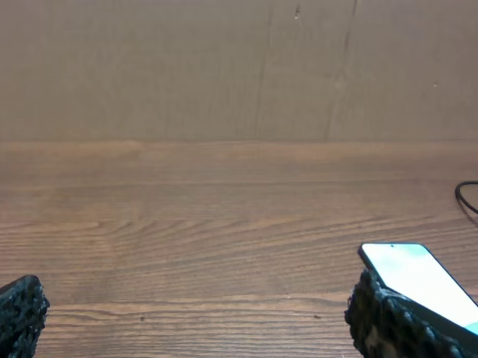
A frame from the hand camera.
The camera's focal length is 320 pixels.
How far past the fingertips, in the pointing direction, is the phone (centimetres)?
Answer: 18.4 cm
how much do we shift the wrist sideways to center the fingers on the phone
(in centimetres)
Answer: Right: 21.5 cm
